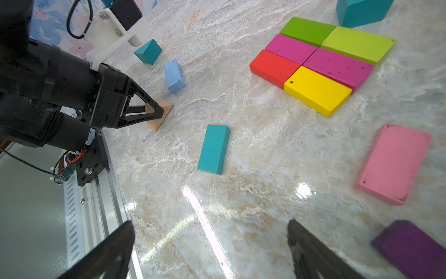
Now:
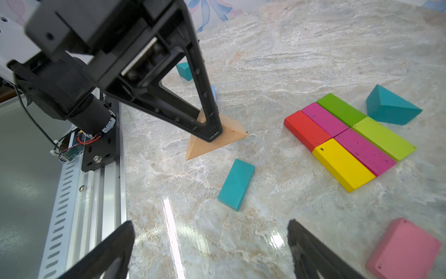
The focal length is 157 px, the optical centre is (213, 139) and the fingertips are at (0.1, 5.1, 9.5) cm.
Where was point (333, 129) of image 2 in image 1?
[301, 55]
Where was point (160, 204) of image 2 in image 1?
[150, 192]
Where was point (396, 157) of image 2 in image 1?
[374, 59]
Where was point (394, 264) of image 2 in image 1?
[380, 174]
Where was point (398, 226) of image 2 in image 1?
[381, 134]
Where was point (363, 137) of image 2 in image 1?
[334, 51]
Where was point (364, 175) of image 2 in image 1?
[340, 93]
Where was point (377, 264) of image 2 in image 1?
[362, 180]
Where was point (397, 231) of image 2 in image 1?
[381, 139]
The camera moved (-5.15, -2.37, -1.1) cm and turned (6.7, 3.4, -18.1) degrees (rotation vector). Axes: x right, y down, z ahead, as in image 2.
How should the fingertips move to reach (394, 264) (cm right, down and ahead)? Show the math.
Same point in image 1: (380, 174)
Lens distortion: small
With the camera's turn undone = (380, 174) rotated by (-6.7, -3.4, 18.1) degrees = (348, 240)
Shift in x = 348 - 394 = -46 px
Pixels from centre = 348 - 213 = 135 px
Depth = (focal length · move right - pixels from centre · move ahead) / shift = (157 · (-5.15) - 135 · (-1.1)) / (-46) = (-808.55 - (-148.5)) / (-46) = -660.05 / (-46) = 14.3 cm
Right of the camera ≈ 16.6 cm
Down from the camera ≈ 10.6 cm
From the fingertips = (right, down, depth) - fingertips = (16.6, 10.6, 14.3) - (0.1, 5.1, 9.5) = (16.5, 5.5, 4.8) cm
If I closed now, would that point be between the fingertips? no
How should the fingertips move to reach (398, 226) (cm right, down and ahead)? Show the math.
Same point in image 1: (381, 134)
Lens distortion: small
With the camera's turn undone = (381, 134) rotated by (-6.7, -3.4, 18.1) degrees = (356, 201)
Shift in x = 356 - 398 = -42 px
Pixels from centre = 356 - 213 = 143 px
Depth = (focal length · move right - pixels from centre · move ahead) / shift = (157 · (-5.15) - 143 · (-1.1)) / (-42) = (-808.55 - (-157.3)) / (-42) = -651.25 / (-42) = 15.5 cm
Right of the camera ≈ 18.4 cm
Down from the camera ≈ 8.1 cm
From the fingertips = (right, down, depth) - fingertips = (18.4, 8.1, 15.5) - (0.1, 5.1, 9.5) = (18.3, 3.0, 6.0) cm
If I closed now, would that point be between the fingertips? no
